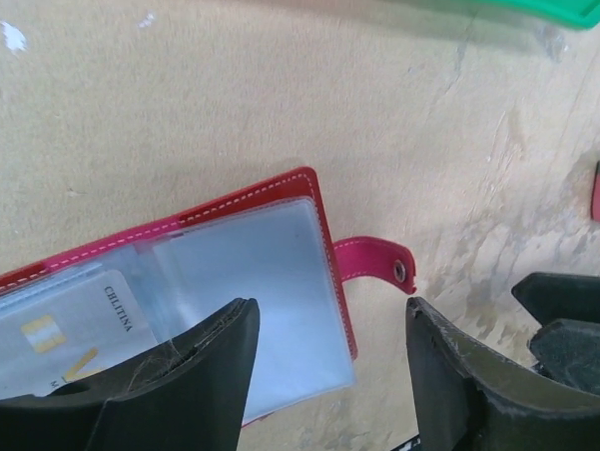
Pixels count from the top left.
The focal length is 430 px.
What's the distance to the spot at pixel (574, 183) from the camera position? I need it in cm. 29.9 cm
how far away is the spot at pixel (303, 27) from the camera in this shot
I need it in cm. 17.4 cm
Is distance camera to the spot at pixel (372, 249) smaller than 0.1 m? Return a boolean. false
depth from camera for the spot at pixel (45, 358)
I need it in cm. 14.6 cm
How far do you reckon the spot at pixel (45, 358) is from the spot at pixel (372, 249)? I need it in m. 0.135 m
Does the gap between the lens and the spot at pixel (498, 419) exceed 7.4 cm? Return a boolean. false
